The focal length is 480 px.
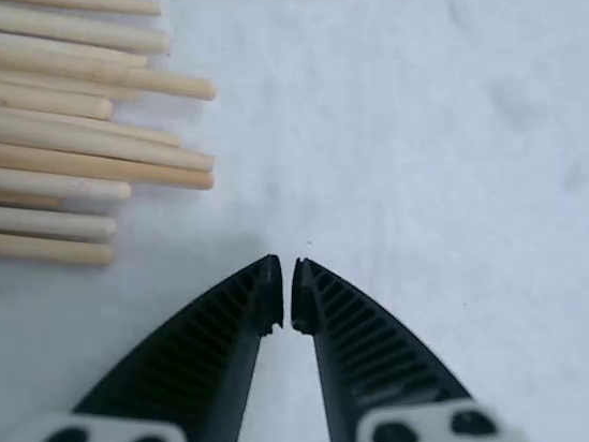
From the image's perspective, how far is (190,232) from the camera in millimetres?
157

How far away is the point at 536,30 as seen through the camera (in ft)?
0.628

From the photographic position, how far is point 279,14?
16.9cm

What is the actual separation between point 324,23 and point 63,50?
0.085 m

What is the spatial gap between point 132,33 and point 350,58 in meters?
0.073

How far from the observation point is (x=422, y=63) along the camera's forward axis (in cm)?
18.0

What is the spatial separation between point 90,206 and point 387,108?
106 mm

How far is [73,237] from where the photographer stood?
14.4 centimetres

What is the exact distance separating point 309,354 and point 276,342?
1.2 cm

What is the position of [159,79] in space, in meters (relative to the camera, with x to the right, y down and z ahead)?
(-0.041, -0.043, 0.150)

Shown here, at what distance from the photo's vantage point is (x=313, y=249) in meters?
0.165

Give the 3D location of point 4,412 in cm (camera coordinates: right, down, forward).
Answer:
(-8.4, 5.5, 14.4)

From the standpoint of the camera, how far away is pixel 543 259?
185mm

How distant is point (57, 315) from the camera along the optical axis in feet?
0.486

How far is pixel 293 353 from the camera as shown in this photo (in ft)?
0.532

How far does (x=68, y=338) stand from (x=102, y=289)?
0.017 meters

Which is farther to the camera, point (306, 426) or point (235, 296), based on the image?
point (306, 426)

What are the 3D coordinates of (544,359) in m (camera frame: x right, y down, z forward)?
(0.095, 0.053, 0.182)

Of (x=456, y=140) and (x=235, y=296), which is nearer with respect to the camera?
(x=235, y=296)

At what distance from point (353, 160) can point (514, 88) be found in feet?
0.244
